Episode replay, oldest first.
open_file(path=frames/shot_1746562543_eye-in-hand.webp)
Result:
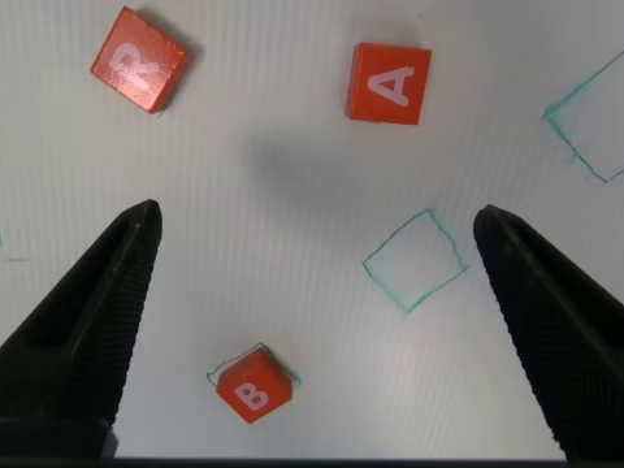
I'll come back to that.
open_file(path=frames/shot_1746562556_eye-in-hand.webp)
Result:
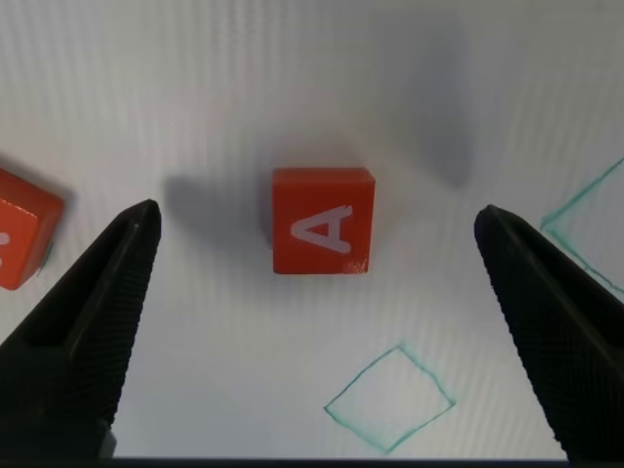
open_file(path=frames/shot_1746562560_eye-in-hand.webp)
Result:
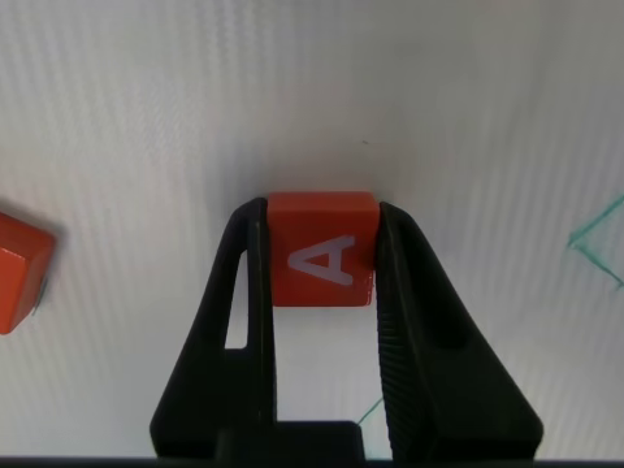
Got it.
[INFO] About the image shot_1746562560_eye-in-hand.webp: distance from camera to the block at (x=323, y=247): 11.3 cm
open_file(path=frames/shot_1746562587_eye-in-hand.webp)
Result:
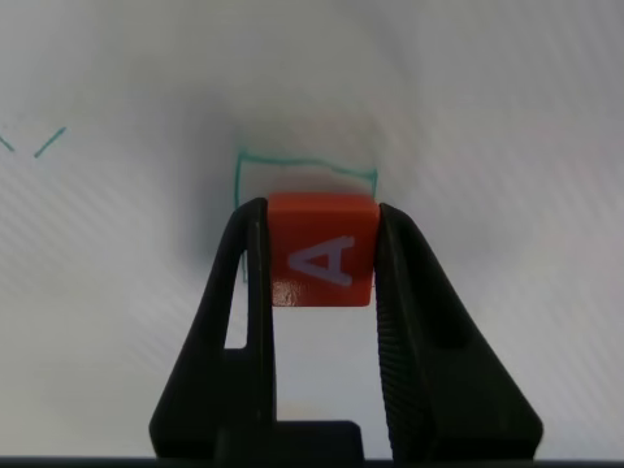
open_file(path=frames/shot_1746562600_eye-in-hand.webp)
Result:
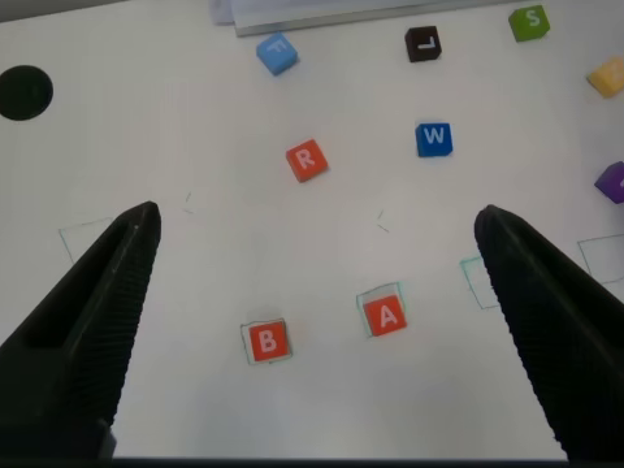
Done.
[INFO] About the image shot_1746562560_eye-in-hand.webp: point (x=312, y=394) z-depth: 15.3 cm
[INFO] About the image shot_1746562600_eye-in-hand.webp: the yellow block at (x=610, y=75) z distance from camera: 45.1 cm
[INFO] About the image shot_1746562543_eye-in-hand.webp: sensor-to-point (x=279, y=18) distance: 17.3 cm
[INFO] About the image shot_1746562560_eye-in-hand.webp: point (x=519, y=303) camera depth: 14.2 cm
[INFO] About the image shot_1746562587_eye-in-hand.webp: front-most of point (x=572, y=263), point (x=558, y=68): point (x=558, y=68)
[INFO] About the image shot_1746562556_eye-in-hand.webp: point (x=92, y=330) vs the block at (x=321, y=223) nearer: point (x=92, y=330)
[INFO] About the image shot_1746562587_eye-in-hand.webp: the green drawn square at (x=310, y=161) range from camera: 12.0 cm
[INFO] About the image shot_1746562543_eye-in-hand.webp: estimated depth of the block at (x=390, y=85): 17.0 cm
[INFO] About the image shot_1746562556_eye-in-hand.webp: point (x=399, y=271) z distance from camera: 14.8 cm
